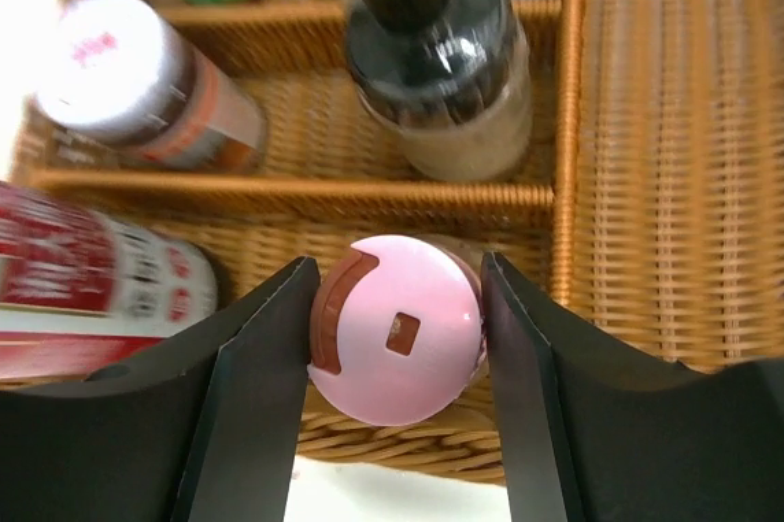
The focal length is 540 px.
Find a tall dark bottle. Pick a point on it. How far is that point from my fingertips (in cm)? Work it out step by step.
Where the fingertips would meet: at (399, 268), depth ≈ 14.9 cm
Tall dark bottle: at (435, 39), depth ≈ 16.0 cm
Ahead = object depth - fingertip depth = 16.0 - 14.9 = 1.1 cm
Right of the fingertips ≈ 1.0 cm
Down from the fingertips ≈ -6.7 cm
Straight-line distance = sqrt(ahead^2 + right^2 + down^2) = sqrt(1.1^2 + 1.0^2 + (-6.7)^2) = 6.9 cm
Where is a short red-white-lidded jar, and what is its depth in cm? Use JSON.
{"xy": [130, 87], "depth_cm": 20.9}
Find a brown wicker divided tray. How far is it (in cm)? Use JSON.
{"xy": [679, 206], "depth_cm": 24.3}
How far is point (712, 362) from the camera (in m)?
0.22
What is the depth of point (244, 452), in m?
0.08
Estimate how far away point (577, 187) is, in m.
0.25
